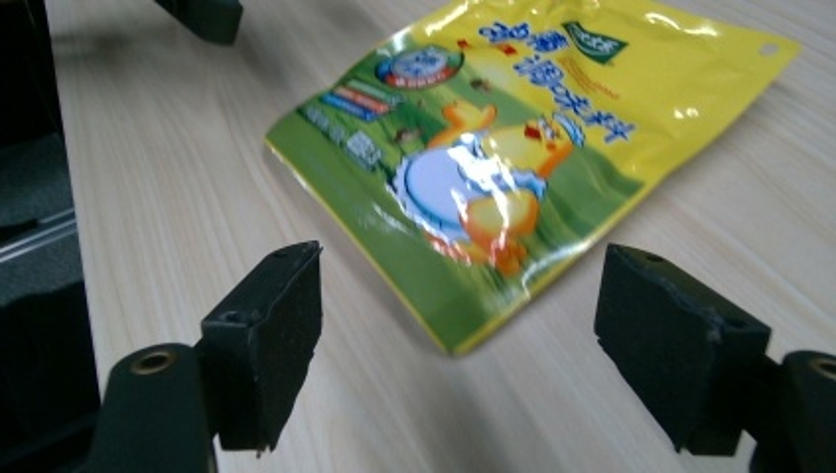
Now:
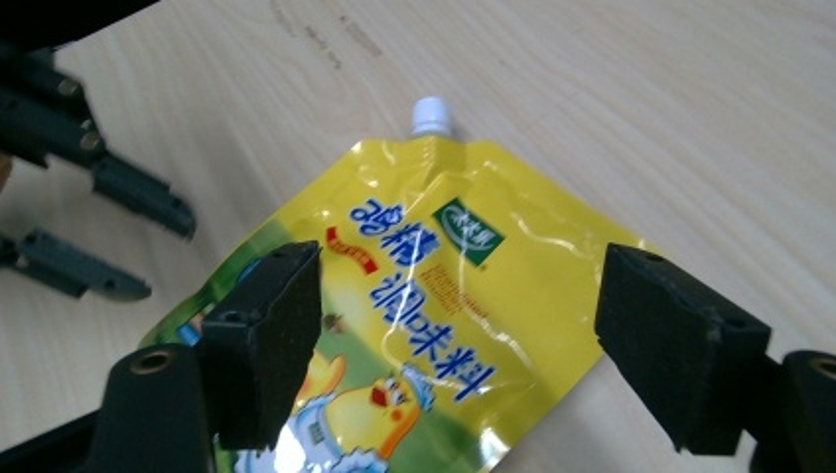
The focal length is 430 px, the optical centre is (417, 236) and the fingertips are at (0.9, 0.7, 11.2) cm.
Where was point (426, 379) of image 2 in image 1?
[576, 124]
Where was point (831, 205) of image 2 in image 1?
out of view
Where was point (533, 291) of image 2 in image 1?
[662, 80]
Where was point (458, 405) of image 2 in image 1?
[607, 145]
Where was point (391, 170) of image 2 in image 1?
[512, 5]
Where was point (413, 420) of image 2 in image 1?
[567, 151]
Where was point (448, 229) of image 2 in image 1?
[574, 38]
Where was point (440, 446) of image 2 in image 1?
[593, 175]
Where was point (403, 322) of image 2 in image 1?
[546, 86]
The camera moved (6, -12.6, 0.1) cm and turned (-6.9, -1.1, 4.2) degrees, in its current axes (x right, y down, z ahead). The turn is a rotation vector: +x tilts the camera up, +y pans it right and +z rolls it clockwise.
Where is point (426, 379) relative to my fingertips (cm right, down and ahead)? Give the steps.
Match in image 1: (576, 124)
Lens distortion: small
Corrected for the turn = (576, 124) rotated by (6.9, 1.1, -4.2) degrees = (581, 53)
Disparity in y = 53 - 379 = -326 px
Pixels from centre = 53 - 236 = -183 px
Depth = (focal length * move down - pixels from centre * move ahead) / disparity = (430 * (-12.6) - (-183) * 0.1) / (-326) = (-5418 - (-18.3)) / (-326) = -5399.7 / (-326) = 16.6 cm
Right of the camera = (x - centre x) * depth / focal length = (426 - 417) * 16.6 / 430 = 0.3 cm
Down from the camera = (y - centre y) * depth / focal length = (379 - 236) * 16.6 / 430 = 5.5 cm
From the fingertips = (right, down, depth) - fingertips = (0.3, 5.5, 16.6) - (0.9, 0.7, 11.2) = (-0.6, 4.8, 5.4) cm
Between the fingers? no
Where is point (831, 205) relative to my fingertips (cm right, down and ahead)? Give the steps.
Match in image 1: out of view, so can't triangulate
Estimated depth ≈ 19.6 cm
Right of the camera = (x - centre x) * depth / focal length = (831 - 417) * 19.6 / 430 = 18.9 cm
Down from the camera = (y - centre y) * depth / focal length = (205 - 236) * 19.6 / 430 = -1.4 cm
From the fingertips = (right, down, depth) - fingertips = (18.9, -1.4, 19.6) - (0.9, 0.7, 11.2) = (18.0, -2.1, 8.4) cm
Between the fingers? no
